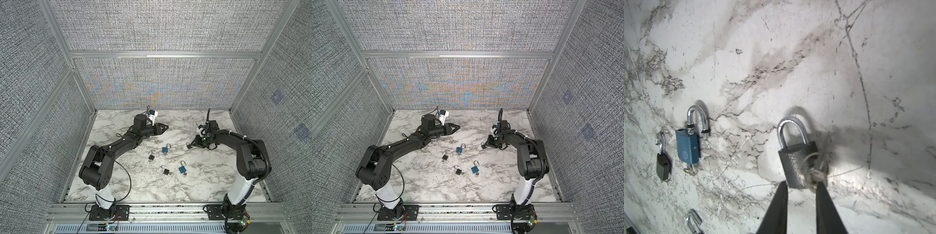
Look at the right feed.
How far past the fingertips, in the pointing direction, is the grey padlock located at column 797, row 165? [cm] 2.2 cm
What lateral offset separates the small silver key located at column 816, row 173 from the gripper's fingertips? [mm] 10 mm to the right
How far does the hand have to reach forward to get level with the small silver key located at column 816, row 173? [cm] 1.5 cm
